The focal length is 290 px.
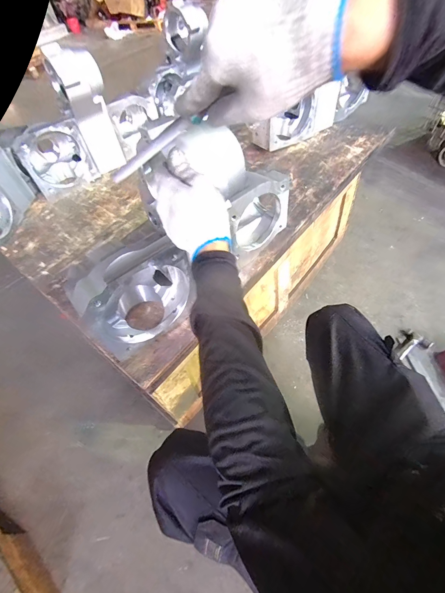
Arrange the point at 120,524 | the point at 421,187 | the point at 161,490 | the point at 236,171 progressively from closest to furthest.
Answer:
the point at 236,171, the point at 161,490, the point at 120,524, the point at 421,187

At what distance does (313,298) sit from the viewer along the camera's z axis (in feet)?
3.94

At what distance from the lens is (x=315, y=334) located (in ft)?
2.13

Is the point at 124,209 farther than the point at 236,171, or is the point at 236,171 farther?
the point at 124,209

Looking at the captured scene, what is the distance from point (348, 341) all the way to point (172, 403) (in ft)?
1.64

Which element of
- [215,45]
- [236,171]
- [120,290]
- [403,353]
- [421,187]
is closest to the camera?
[215,45]

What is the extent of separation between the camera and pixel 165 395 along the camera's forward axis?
0.76 meters

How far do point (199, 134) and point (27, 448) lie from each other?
113.9 centimetres

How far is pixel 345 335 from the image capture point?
1.884ft

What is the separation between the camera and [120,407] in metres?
1.01

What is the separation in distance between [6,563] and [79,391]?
18.47 inches

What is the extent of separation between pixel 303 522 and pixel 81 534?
887 millimetres

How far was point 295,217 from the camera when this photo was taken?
29.04 inches

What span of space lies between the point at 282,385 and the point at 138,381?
590 mm

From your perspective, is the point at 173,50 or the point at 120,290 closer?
the point at 120,290

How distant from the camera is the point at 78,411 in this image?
3.338ft

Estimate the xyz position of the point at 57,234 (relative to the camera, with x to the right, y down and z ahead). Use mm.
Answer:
(-467, -174, 822)

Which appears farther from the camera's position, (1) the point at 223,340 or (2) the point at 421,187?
(2) the point at 421,187

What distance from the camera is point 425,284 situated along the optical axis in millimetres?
1204

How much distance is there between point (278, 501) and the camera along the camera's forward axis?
225mm

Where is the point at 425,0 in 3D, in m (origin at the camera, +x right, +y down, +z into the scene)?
(0.124, -0.181, 0.179)

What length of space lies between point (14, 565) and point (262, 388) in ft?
2.88

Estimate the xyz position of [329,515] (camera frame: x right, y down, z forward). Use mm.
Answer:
(82, 167, 222)
